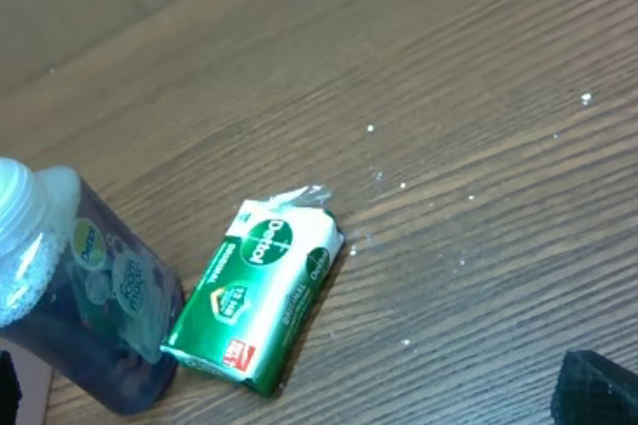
Query: If the camera rolled a half turn around its lens axis, which side of the image would the pump soap bottle at (56, 276) be on, left or right?
Result: Right
Query: A sideways reach starts at the green soap bar and ends at the pump soap bottle at (56, 276). Which image direction is that, left or right?
Result: Left
